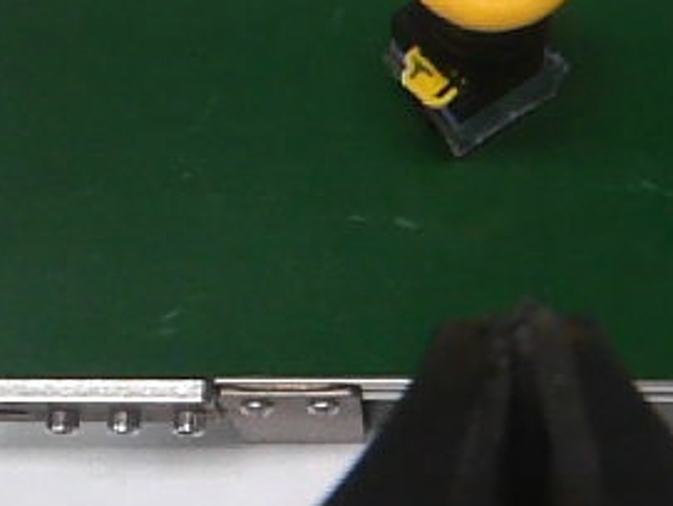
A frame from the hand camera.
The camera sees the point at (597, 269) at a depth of 29.5 cm.
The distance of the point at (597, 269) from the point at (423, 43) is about 7.1 cm.
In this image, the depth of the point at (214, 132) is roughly 31.3 cm.
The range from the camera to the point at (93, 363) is 29.6 cm.
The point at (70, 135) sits 31.5 cm from the camera.
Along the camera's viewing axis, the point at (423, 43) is 27.7 cm out.
